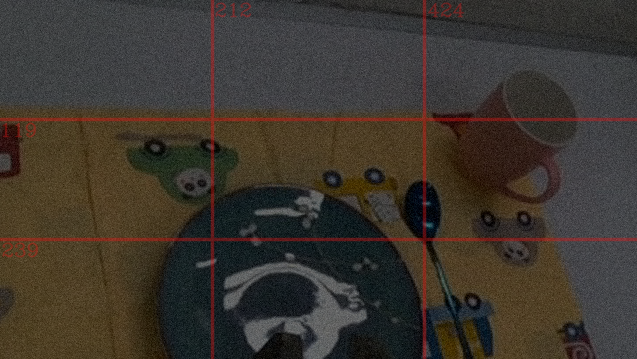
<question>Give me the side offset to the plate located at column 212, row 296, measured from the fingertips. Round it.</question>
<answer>left by 0.09 m</answer>
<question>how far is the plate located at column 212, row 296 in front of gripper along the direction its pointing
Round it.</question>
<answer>roughly 0.22 m</answer>
